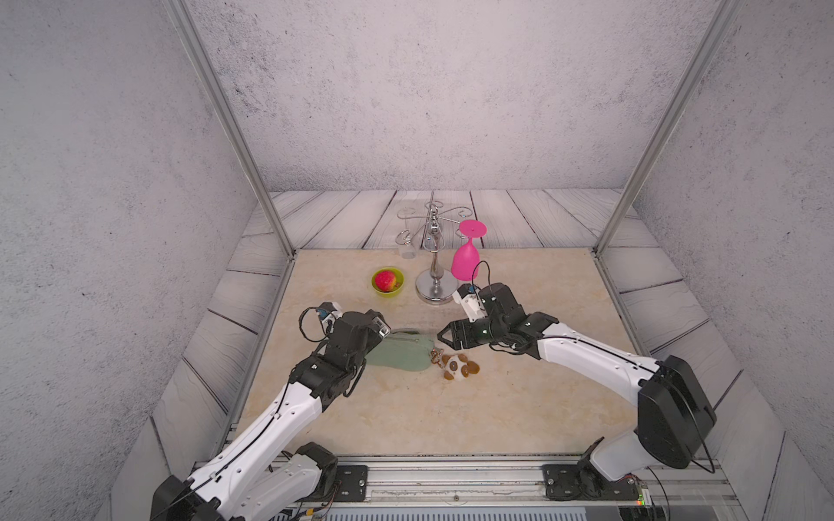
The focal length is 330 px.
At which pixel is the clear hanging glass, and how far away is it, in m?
(408, 247), 1.063 m
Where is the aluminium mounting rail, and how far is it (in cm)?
(471, 488), 74.8 cm
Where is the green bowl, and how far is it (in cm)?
(399, 278), 109.9 cm
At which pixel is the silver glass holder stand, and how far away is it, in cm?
(436, 286), 111.3 cm
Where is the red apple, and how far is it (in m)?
(385, 280), 1.068 m
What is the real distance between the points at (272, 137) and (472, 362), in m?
0.865
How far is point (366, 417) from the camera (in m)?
0.848
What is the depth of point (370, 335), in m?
0.618
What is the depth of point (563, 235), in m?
1.231
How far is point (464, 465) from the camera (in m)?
0.779
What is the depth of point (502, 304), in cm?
65.1
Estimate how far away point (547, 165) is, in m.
1.013
